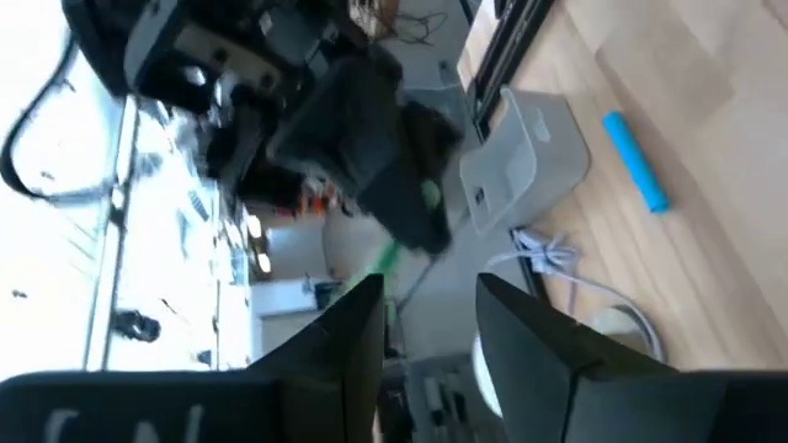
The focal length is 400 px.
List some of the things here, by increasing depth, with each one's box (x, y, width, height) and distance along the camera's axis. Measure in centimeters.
blue marker: [602, 111, 68, 103], 41.8 cm
white plastic bin: [460, 86, 129, 148], 45.7 cm
white coiled cable: [486, 229, 179, 134], 54.1 cm

